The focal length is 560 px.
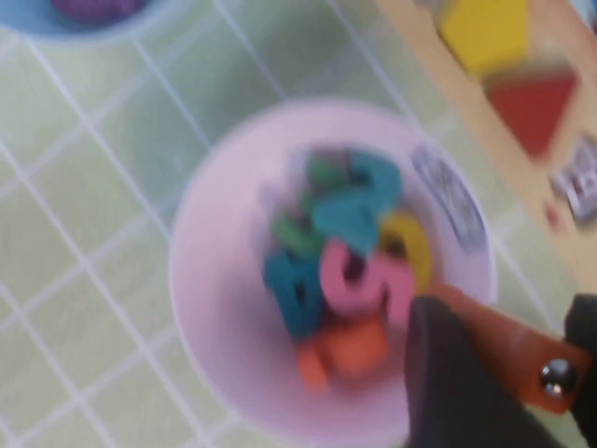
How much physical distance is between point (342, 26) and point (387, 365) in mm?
152

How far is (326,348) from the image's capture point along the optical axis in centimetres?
23.3

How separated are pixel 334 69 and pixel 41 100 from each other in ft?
0.460

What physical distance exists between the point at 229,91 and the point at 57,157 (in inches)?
3.50

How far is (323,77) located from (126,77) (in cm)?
9.3

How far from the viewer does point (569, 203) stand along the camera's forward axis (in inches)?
9.86

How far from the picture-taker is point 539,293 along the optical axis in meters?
0.256

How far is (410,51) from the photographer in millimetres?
255

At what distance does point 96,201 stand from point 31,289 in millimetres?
54

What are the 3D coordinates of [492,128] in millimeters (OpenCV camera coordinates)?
(89, -45, 252)

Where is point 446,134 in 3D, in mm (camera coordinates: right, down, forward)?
(70, -43, 256)

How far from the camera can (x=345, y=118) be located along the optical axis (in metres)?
0.224

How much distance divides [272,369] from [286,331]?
21mm

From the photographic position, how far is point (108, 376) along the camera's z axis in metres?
0.275

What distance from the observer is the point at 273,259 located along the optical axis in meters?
0.256

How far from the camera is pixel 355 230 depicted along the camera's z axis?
0.241 metres

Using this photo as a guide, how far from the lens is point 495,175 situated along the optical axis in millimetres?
255

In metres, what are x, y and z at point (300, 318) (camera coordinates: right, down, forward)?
(0.004, 0.039, 0.250)
